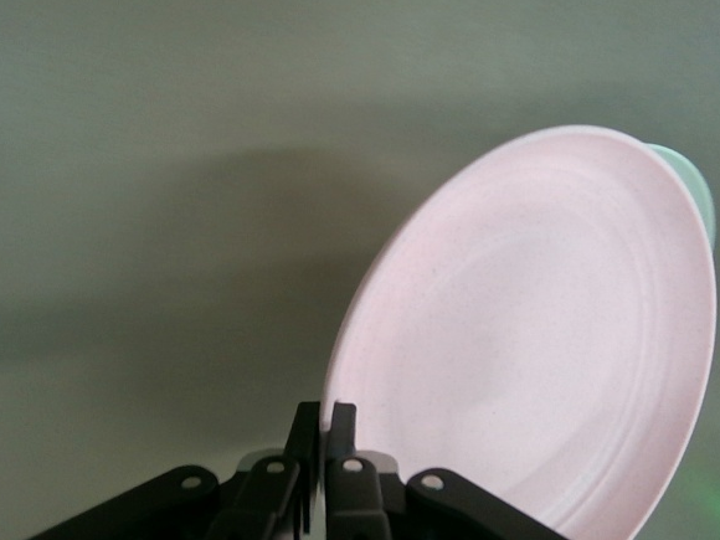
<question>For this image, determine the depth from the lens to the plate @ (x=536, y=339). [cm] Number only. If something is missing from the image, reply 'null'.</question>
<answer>20</answer>
